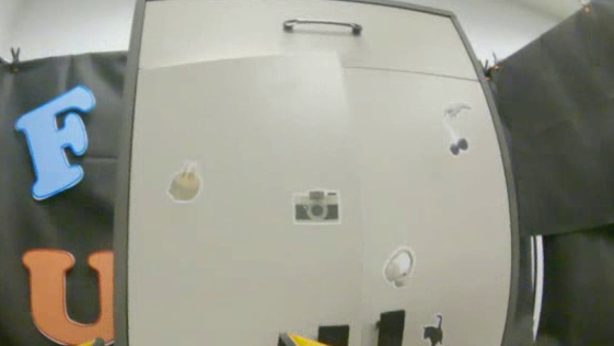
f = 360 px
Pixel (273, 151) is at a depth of 382 millimeters.
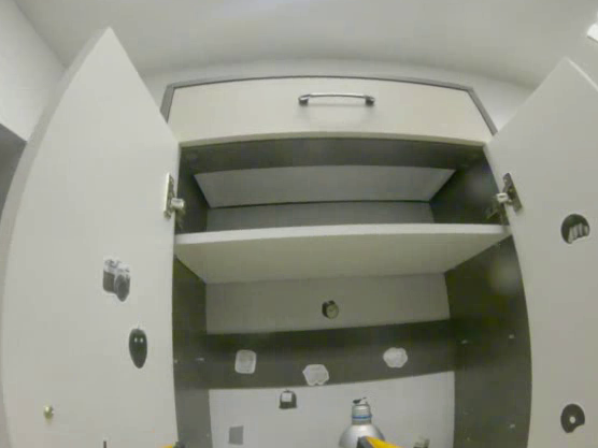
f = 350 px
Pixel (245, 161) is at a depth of 540 millimeters.
